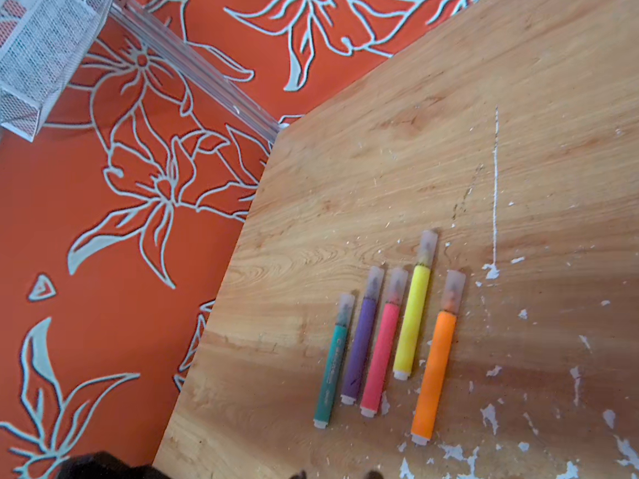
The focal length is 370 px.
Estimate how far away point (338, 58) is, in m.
0.652
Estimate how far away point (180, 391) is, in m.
0.722
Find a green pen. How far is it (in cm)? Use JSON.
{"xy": [334, 358], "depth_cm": 38.8}
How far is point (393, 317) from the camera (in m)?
0.352
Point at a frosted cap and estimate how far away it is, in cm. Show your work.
Location: (456, 278)
Edge pixels: (450, 312), (457, 271)
Size in pixels = √((457 - 450)² + (312 - 271)²) = 42 px
True size ≈ 3.4 cm
Distance from the camera = focal length · true size / size in pixels = 370 · 3.4 / 42 = 30.0 cm
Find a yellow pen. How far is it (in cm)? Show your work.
Location: (419, 280)
Edge pixels: (400, 380), (429, 230)
Size in pixels = √((429 - 400)² + (380 - 230)²) = 153 px
True size ≈ 13.6 cm
Distance from the camera = focal length · true size / size in pixels = 370 · 13.6 / 153 = 32.9 cm
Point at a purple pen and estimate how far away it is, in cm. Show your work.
Location: (364, 328)
Edge pixels: (347, 404), (377, 266)
Size in pixels = √((377 - 347)² + (404 - 266)²) = 141 px
True size ≈ 13.5 cm
Distance from the camera = focal length · true size / size in pixels = 370 · 13.5 / 141 = 35.4 cm
